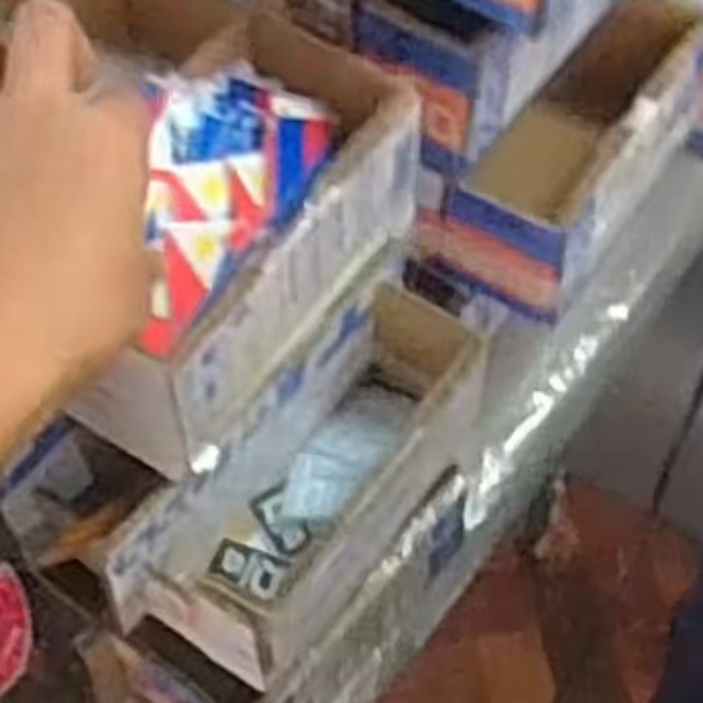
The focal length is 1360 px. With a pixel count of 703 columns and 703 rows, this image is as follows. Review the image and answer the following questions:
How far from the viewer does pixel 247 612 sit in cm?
49.2

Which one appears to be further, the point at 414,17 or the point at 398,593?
the point at 398,593

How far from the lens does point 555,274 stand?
0.62 meters

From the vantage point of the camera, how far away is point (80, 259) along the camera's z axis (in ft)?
1.29

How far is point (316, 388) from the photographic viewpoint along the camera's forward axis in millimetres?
575

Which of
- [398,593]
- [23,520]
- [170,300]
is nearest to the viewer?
[170,300]

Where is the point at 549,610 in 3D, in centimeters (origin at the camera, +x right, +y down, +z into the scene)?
(21.3, 27.9, 145.8)

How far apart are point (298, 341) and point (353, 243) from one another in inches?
1.71

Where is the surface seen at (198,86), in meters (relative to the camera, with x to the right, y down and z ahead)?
(-0.058, -0.101, 0.522)

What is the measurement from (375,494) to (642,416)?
2.933ft

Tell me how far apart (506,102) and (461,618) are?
0.92 meters

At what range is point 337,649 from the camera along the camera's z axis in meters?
0.59

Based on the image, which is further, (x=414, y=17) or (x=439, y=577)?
(x=439, y=577)

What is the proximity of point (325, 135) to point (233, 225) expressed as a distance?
5.4 centimetres

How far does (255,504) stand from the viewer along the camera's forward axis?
1.928 ft

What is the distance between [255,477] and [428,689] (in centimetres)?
86.9

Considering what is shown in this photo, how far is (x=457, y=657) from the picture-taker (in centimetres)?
141.2

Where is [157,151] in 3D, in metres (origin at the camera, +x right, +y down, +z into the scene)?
(-0.072, -0.074, 0.506)

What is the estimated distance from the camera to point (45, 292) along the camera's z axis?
37.7 cm

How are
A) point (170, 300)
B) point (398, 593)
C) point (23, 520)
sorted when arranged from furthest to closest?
point (398, 593)
point (23, 520)
point (170, 300)

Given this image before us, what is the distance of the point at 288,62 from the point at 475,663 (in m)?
0.99

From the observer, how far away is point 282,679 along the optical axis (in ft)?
1.81
